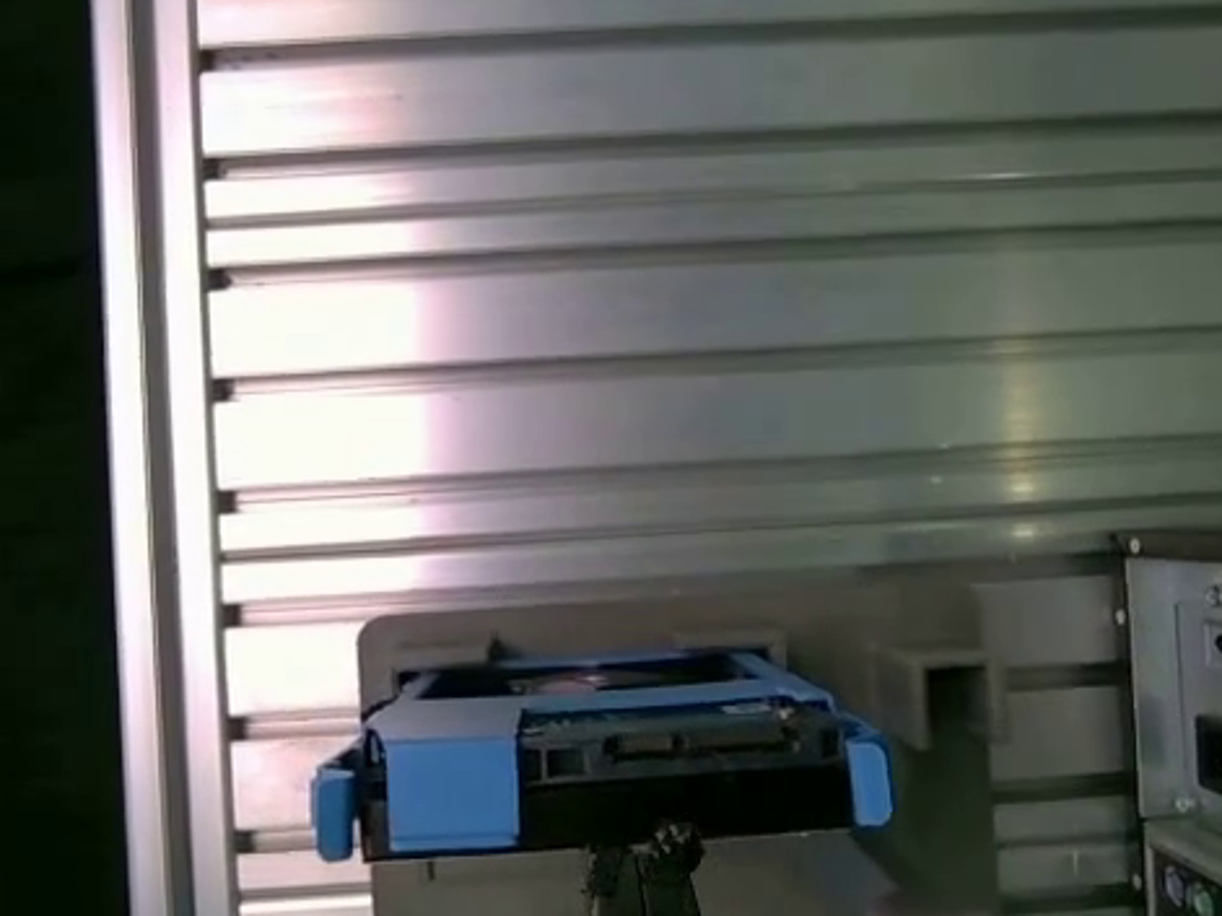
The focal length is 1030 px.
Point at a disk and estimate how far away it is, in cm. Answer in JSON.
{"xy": [603, 756], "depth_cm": 20.9}
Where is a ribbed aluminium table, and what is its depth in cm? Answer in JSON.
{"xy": [787, 250], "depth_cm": 36.8}
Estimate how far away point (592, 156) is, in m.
0.367
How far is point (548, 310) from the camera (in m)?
0.366
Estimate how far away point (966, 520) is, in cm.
36.8
